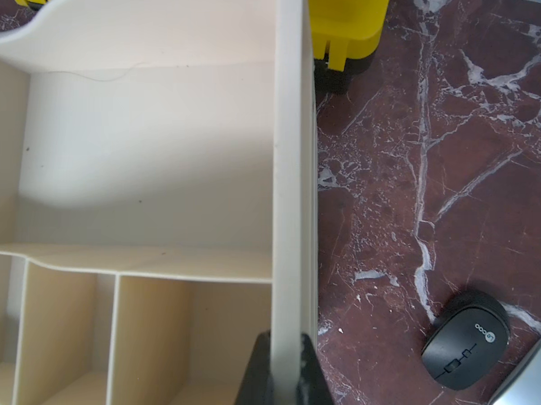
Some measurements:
Which one is farther, camera-wise: the black table mouse seen at (x=469, y=338) or the organizer seen at (x=115, y=80)?
black table mouse
How long do you think the black table mouse seen at (x=469, y=338) is? Use cm.
9.9
If I'm looking through this camera, how far away is the silver-grey mouse seen at (x=538, y=401)? Use cm.
29.6
